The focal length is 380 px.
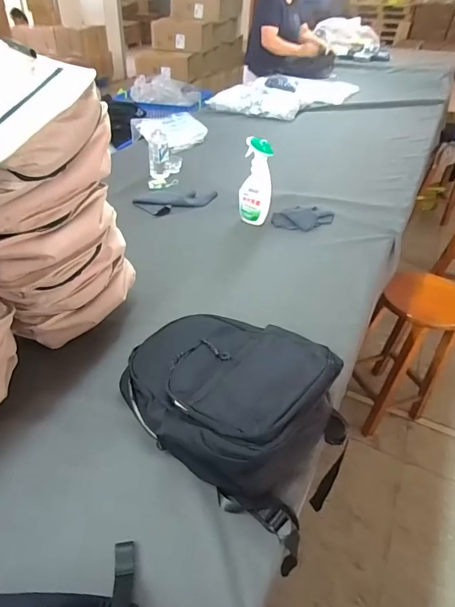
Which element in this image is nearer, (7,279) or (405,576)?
(7,279)

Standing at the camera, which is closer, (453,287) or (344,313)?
(344,313)

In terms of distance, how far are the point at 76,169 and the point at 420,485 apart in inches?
63.29

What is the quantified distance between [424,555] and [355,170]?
196.7cm

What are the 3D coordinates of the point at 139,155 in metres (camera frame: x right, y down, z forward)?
(-0.445, -0.730, 1.919)

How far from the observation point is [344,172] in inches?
96.54

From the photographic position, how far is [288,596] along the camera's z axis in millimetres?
1188

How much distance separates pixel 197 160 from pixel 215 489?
4.575 ft

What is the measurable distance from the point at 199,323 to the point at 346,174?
1.955 meters

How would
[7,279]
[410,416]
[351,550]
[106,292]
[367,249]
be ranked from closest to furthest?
[7,279], [106,292], [367,249], [351,550], [410,416]

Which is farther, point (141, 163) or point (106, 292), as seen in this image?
point (141, 163)

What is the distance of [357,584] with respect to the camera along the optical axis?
4.076ft

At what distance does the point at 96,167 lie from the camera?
671 mm

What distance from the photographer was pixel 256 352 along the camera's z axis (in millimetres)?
744

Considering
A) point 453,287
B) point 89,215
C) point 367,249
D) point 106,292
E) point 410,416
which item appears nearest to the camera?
point 89,215

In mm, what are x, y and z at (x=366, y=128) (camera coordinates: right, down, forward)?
(749, -963, 2310)

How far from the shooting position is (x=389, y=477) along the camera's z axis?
1529mm

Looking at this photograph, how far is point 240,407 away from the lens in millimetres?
611

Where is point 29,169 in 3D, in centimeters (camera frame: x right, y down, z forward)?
(-27.9, -18.7, 52.4)

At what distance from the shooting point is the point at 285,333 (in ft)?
2.618

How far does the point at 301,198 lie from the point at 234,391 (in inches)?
40.39

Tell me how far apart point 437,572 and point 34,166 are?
162.9cm

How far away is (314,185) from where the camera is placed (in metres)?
2.552
